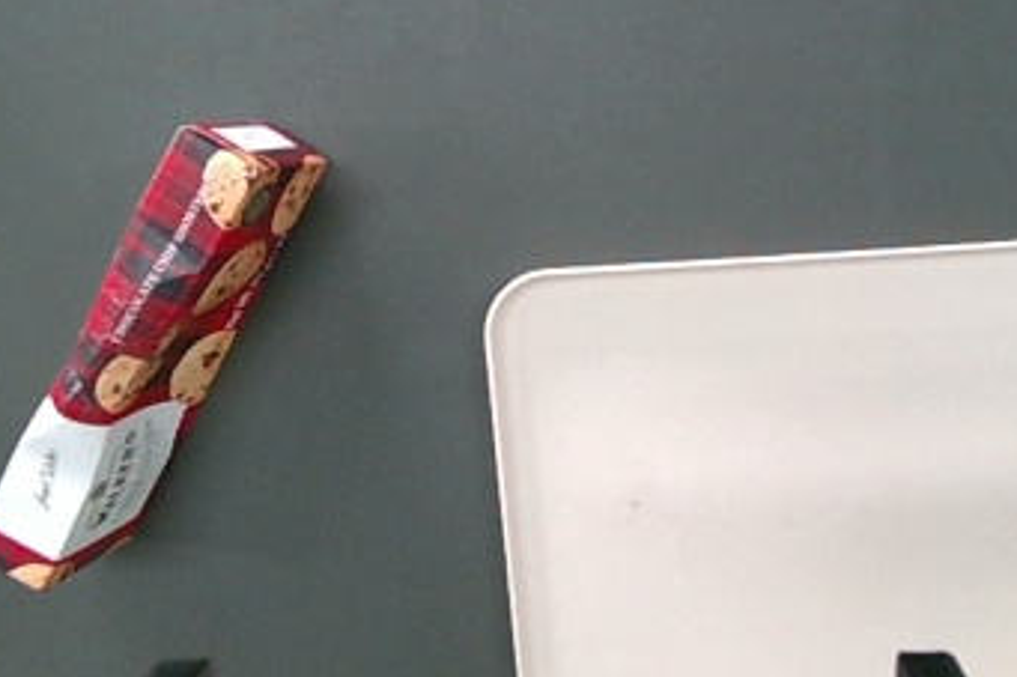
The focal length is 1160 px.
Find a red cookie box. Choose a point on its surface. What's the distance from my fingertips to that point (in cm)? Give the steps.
Where the fingertips would meet: pixel (548, 660), depth ≈ 16.3 cm
Red cookie box: pixel (225, 198), depth ≈ 51.7 cm
Forward = object depth - fingertip depth = 51.7 - 16.3 = 35.4 cm
Right of the fingertips ≈ -17.1 cm
Down from the fingertips ≈ -9.3 cm
Distance = √(forward² + right² + down²) = √(35.4² + (-17.1)² + (-9.3)²) = 40.4 cm
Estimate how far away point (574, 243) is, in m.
0.590
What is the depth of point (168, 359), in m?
0.553
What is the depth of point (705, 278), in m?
0.587
